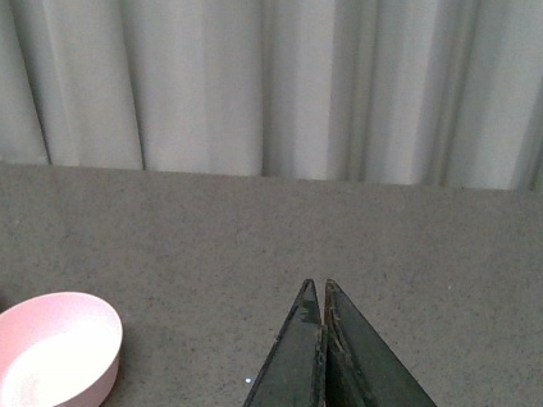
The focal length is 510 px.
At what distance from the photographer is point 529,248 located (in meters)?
0.594

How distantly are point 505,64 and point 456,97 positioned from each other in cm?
7.6

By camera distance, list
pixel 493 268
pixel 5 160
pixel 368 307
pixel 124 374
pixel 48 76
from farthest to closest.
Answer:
pixel 5 160 > pixel 48 76 > pixel 493 268 > pixel 368 307 > pixel 124 374

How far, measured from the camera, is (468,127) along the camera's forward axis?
71.0 centimetres

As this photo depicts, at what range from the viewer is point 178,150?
2.402 feet

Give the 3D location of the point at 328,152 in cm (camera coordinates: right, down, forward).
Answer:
(7.9, -7.1, 71.2)

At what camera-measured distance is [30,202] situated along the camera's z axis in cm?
67.1

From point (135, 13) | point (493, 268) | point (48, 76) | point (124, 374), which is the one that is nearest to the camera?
point (124, 374)

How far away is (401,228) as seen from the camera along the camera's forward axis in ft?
2.058

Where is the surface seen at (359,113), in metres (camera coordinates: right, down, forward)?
(0.122, -0.126, 0.709)

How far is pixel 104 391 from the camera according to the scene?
0.405 metres

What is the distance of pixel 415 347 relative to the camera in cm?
46.9

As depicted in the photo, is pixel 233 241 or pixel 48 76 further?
pixel 48 76

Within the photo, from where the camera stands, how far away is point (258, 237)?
610 millimetres

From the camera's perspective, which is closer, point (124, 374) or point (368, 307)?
point (124, 374)

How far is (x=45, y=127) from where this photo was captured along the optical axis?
2.424 ft

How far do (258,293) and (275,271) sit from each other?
39 millimetres

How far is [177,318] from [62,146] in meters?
0.384

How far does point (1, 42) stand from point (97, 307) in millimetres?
408

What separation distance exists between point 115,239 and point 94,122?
0.635 feet

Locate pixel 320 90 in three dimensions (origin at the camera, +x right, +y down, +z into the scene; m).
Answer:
(0.064, -0.149, 0.663)

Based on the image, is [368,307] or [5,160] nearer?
[368,307]

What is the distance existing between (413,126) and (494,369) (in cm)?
34.4
